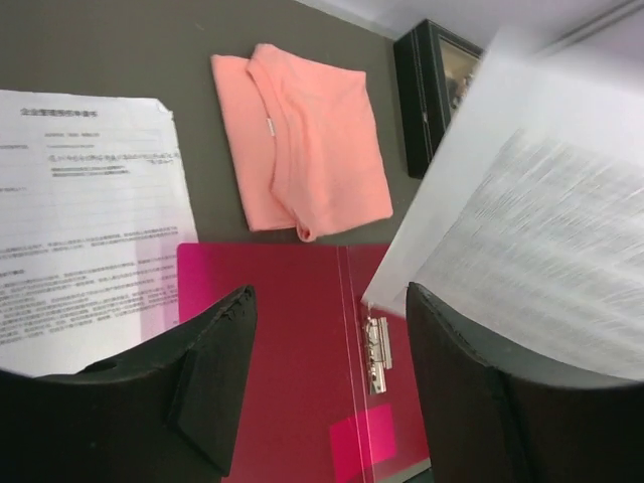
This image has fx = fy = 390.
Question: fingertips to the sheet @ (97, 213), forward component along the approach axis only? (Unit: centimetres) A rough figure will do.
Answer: 18 cm

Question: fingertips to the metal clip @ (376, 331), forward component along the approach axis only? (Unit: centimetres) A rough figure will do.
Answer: 18 cm

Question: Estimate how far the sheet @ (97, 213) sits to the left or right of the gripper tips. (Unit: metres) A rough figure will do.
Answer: left 0.22 m

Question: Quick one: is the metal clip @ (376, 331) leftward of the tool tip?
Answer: no

